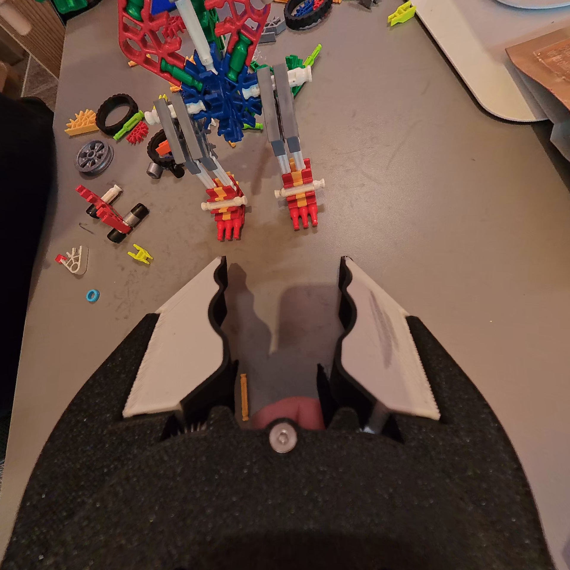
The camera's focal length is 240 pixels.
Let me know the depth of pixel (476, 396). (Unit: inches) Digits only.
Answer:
2.5
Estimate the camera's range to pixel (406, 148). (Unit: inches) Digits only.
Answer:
6.5
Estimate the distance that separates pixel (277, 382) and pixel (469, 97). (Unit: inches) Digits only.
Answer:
9.0
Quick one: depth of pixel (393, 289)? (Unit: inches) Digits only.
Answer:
5.6
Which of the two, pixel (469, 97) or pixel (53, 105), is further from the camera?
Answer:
pixel (53, 105)
